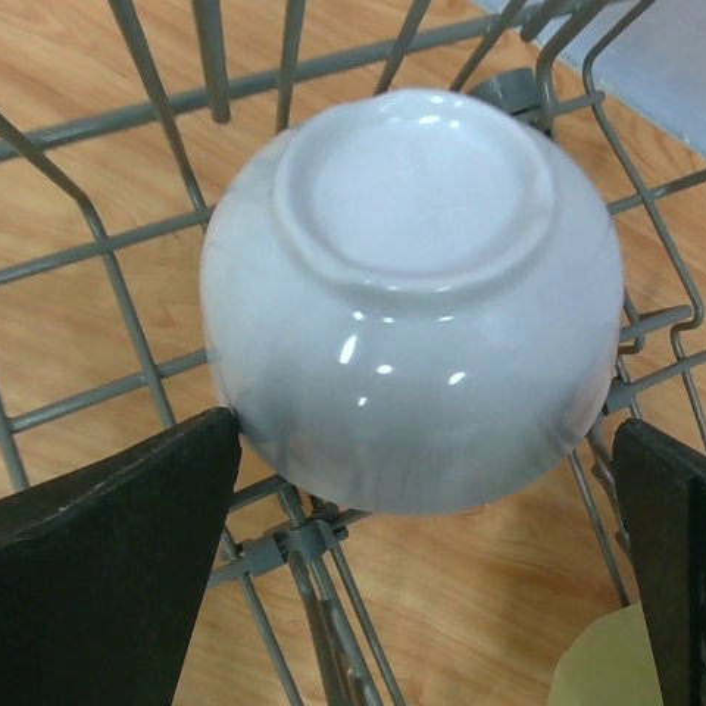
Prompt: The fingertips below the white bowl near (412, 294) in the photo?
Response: Yes.

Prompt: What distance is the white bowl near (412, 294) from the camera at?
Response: 107 mm.

